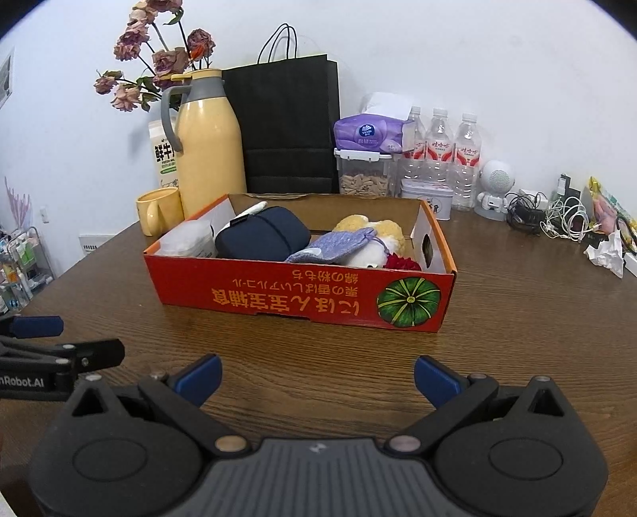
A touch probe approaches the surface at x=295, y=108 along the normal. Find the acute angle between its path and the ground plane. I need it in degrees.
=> 1°
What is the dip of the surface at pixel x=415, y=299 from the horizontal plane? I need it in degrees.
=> 88°
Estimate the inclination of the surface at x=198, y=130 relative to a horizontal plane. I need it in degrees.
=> 78°
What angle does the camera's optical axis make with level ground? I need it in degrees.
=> 28°
